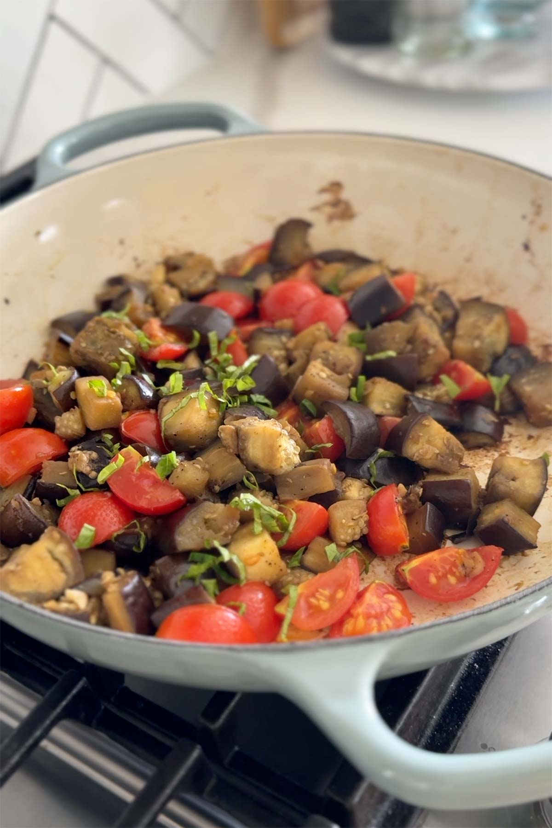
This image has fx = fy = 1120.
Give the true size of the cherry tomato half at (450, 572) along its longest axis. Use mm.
Probably 36 mm.
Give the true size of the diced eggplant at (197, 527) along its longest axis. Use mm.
Probably 30 mm.
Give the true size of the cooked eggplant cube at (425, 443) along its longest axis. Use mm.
Probably 30 mm.
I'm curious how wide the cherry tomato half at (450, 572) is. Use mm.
I'd put it at 20 mm.
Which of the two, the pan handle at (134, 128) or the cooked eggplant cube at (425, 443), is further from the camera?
The pan handle, by depth.
